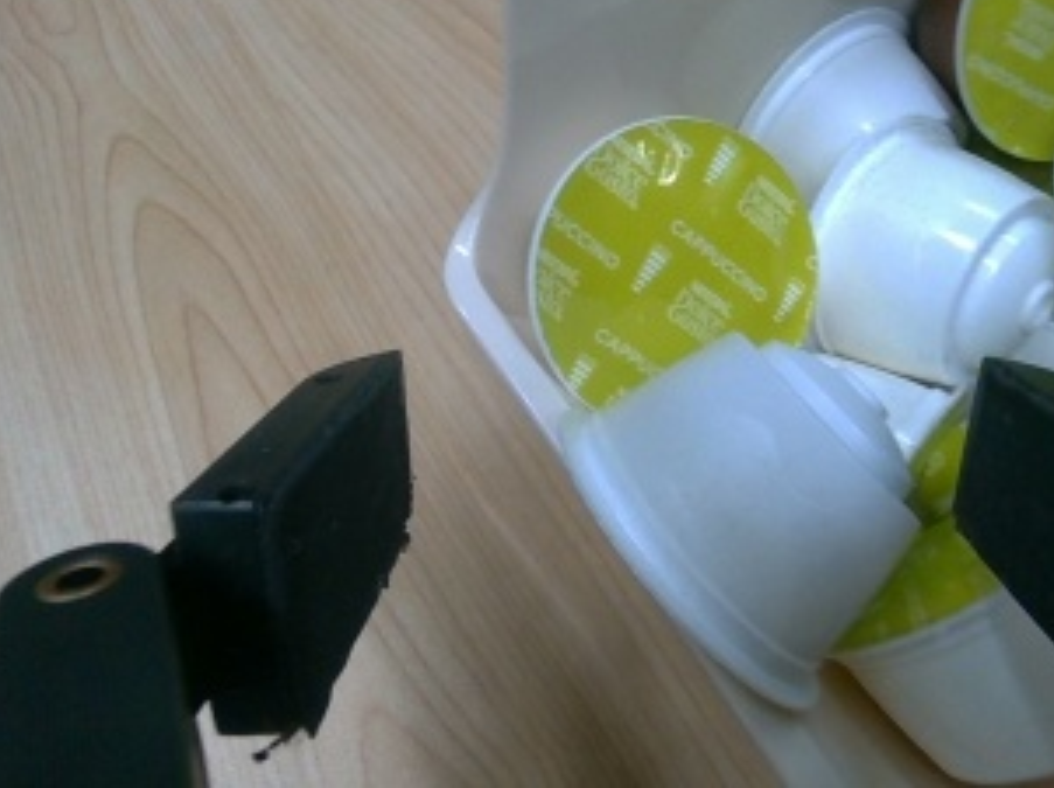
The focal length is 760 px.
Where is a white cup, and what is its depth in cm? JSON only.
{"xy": [740, 474], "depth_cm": 9.5}
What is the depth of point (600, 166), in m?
0.123
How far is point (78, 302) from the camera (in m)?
0.187
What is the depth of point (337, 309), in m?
0.193
